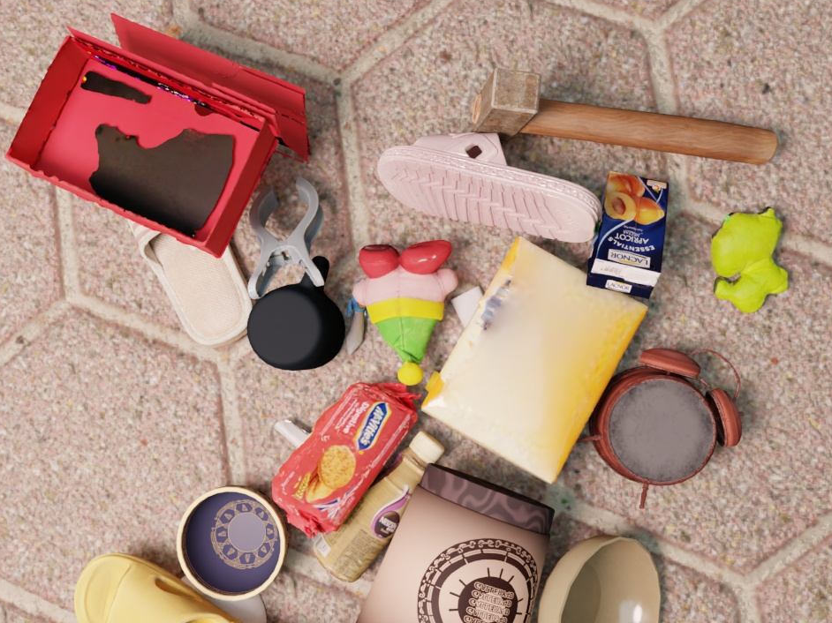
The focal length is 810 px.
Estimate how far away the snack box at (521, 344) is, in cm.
78.8
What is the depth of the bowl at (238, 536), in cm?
83.9
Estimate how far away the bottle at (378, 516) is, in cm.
82.3
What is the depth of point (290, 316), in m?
0.78
